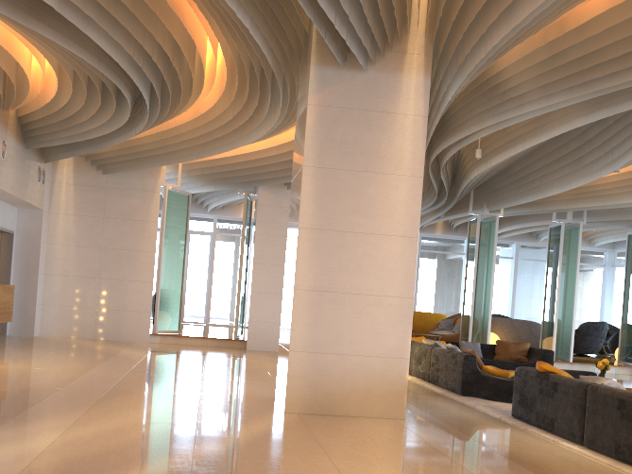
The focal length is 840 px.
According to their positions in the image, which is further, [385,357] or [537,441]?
[385,357]

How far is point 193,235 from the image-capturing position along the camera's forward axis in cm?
2550

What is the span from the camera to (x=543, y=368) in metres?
8.54

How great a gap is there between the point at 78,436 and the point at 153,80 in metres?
5.22

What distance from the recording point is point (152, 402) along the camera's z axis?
27.4ft

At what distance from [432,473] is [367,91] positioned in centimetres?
429

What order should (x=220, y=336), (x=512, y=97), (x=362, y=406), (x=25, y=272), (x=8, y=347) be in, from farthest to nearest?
(x=220, y=336)
(x=25, y=272)
(x=8, y=347)
(x=512, y=97)
(x=362, y=406)

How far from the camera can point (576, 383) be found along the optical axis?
25.3 ft

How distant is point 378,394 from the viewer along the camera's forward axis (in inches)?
334

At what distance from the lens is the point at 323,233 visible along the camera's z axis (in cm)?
852

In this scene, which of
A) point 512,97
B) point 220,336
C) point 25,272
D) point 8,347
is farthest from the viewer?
point 220,336

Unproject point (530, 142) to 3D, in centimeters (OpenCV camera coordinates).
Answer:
(297, -130, 1172)

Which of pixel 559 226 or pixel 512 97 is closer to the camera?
pixel 512 97

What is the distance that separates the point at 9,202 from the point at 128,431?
10756mm

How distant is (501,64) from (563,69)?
3.08 ft

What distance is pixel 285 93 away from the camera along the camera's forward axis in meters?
11.4

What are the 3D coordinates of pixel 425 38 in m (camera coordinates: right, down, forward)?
(1.12, -2.03, 8.78)

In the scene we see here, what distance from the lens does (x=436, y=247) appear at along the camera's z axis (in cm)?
2640

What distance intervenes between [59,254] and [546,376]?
1222 cm

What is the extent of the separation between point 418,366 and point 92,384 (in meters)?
5.87

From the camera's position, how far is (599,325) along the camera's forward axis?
22.4 metres

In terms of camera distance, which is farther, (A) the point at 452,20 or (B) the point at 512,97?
(B) the point at 512,97

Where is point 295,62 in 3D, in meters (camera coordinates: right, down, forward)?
(-0.23, -1.96, 9.64)
